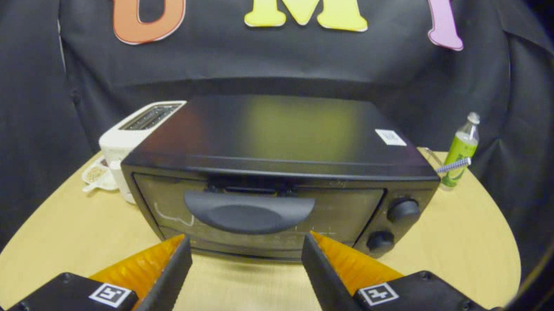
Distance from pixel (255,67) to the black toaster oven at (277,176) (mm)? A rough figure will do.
About 545 millimetres

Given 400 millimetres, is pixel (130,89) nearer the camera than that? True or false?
False

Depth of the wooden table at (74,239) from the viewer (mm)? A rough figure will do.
About 262 millimetres

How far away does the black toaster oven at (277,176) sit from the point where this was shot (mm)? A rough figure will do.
About 184 millimetres

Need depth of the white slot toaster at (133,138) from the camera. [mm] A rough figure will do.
About 297 millimetres

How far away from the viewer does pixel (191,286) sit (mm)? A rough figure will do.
About 244 millimetres

